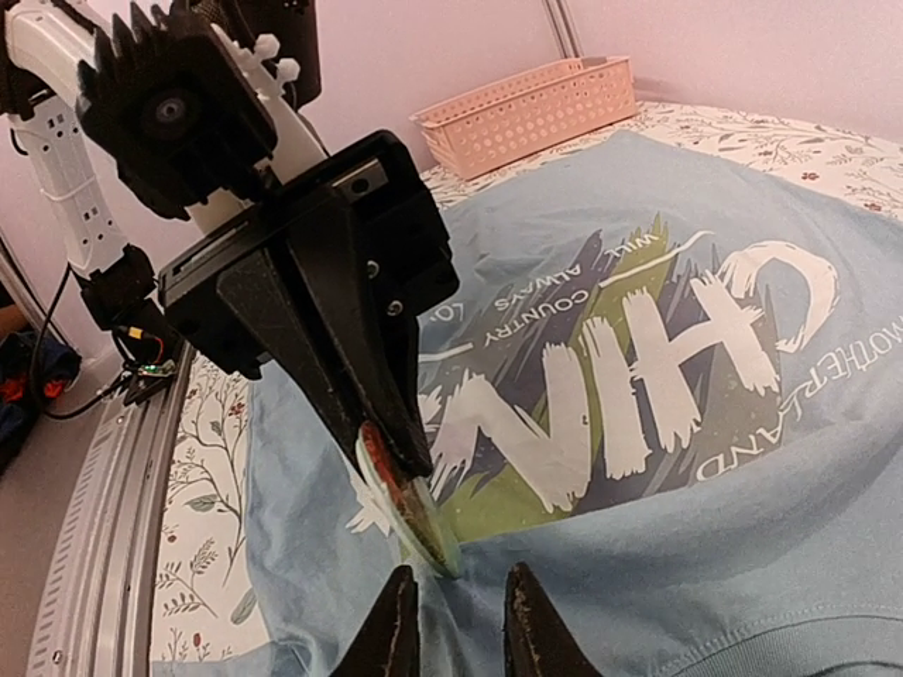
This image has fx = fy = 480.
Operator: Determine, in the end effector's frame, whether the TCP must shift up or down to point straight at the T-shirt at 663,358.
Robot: Move the gripper down.
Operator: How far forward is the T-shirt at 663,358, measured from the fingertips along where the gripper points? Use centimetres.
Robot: Around 14.0 cm to go.
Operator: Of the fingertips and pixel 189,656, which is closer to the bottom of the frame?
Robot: Pixel 189,656 is closer to the bottom edge than the fingertips.
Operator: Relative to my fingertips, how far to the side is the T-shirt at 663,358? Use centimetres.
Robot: Probably 10.6 cm to the right.
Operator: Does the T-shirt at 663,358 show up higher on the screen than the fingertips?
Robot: Yes.
